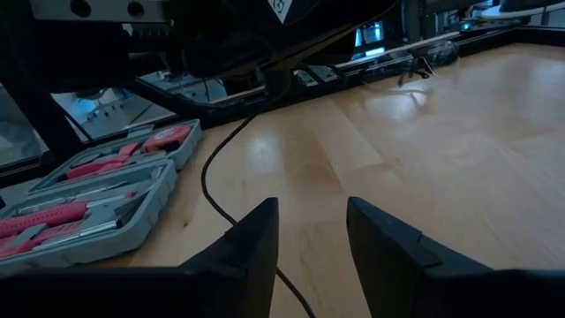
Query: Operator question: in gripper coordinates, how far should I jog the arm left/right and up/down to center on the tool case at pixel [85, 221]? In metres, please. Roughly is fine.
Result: 0.19 m to the left and 0.08 m down.
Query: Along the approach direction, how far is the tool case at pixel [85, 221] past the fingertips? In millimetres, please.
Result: Roughly 120 mm.
